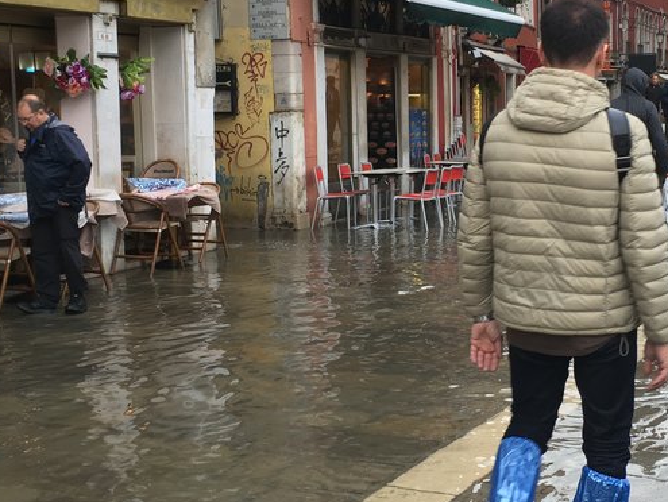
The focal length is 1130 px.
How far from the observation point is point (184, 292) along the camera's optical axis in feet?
33.8

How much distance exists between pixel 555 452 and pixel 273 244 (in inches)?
347

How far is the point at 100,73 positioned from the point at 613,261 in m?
8.82

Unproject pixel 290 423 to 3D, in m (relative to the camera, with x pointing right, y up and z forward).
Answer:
(-0.21, -0.87, 5.84)

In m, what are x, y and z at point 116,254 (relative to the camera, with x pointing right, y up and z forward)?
(-2.14, -0.03, 11.59)

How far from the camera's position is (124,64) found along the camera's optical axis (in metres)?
12.3

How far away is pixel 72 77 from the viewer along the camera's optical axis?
1108 centimetres

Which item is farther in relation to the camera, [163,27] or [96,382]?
[163,27]

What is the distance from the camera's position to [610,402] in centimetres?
331

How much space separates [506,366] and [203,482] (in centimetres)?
260

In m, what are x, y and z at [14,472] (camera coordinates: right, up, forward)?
(-1.41, -0.99, 5.27)

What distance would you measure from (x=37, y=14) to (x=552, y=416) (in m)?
9.21

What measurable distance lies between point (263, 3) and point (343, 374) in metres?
9.33

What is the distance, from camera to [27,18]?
449 inches

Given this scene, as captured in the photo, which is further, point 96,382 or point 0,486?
point 96,382

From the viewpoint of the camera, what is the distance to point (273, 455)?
5315mm

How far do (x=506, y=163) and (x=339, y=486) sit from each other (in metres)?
2.02

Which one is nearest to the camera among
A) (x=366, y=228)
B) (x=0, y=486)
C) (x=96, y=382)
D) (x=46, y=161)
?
(x=0, y=486)

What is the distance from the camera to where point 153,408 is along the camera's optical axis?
6.25m

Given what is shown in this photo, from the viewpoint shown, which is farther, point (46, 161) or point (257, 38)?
point (257, 38)

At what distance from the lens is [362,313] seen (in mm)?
8855

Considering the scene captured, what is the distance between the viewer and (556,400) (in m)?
3.44

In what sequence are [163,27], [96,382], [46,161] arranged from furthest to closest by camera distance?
[163,27] > [46,161] > [96,382]
